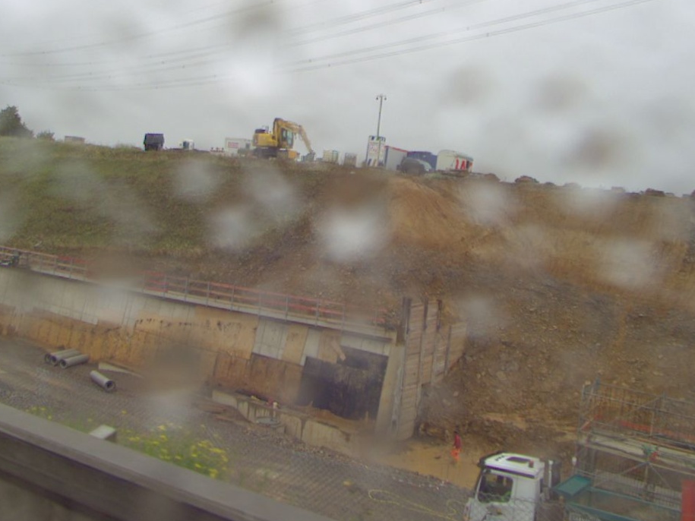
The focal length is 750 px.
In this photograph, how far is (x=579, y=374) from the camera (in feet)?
152

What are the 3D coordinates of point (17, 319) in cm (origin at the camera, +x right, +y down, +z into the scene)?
(-2530, 435, 5560)

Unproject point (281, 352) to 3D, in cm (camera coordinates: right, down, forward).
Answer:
(-382, 500, 4256)

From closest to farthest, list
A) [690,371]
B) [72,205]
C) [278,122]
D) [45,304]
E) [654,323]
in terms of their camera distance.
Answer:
[690,371]
[654,323]
[45,304]
[72,205]
[278,122]

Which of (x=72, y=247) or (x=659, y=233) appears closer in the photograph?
(x=659, y=233)

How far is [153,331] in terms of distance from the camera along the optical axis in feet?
157

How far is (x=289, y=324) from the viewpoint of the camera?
42642 mm

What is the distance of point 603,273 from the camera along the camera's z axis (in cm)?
5328

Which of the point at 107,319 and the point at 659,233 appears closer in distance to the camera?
the point at 107,319

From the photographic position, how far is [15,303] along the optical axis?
56.3 metres

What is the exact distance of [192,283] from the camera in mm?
50450

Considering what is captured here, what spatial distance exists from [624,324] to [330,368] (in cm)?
2006

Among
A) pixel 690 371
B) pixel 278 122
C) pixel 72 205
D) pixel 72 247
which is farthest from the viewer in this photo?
pixel 278 122

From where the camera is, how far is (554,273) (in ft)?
179

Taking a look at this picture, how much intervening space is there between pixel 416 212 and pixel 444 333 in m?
10.9

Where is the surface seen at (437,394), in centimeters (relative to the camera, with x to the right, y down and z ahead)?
(510, 744, 4446)

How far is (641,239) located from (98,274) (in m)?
39.4

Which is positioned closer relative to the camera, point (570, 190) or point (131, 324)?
point (131, 324)

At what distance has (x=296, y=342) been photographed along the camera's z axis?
42.2 m

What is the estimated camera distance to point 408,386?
41.9 m

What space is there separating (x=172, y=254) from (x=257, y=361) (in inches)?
560

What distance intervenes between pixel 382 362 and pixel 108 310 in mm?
21332

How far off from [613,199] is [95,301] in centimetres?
3880
